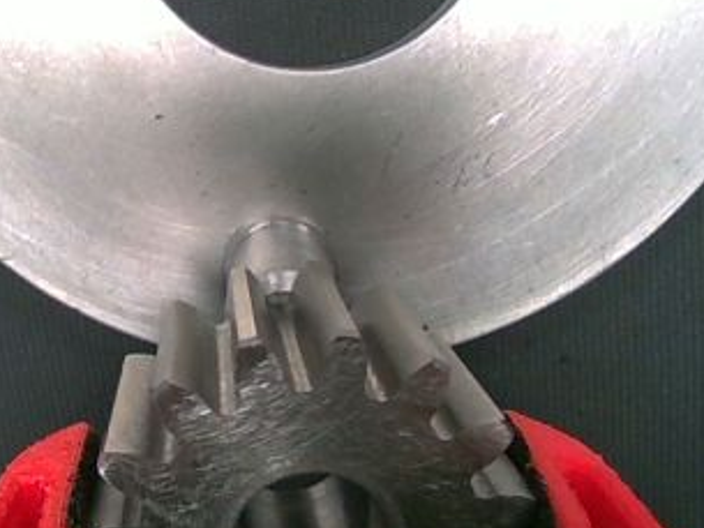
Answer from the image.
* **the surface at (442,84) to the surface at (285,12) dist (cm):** 2.4
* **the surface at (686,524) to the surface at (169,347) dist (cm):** 10.6
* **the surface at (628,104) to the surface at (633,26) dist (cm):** 1.0
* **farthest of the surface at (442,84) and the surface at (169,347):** surface at (442,84)
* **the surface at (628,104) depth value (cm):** 12.7
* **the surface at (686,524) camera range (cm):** 15.5
